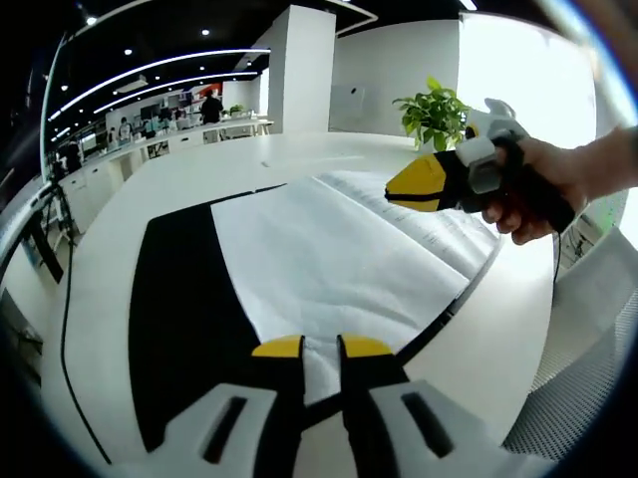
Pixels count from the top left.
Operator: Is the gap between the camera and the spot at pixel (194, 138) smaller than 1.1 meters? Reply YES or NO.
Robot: NO
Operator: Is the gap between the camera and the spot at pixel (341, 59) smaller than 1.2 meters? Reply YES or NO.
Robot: NO
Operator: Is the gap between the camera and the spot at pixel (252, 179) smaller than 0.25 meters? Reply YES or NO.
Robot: NO
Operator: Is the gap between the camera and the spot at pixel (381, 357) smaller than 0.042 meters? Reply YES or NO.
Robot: NO
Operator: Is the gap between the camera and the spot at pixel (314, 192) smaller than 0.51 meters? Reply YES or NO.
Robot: YES
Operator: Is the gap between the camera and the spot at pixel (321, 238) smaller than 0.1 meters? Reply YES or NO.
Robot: NO
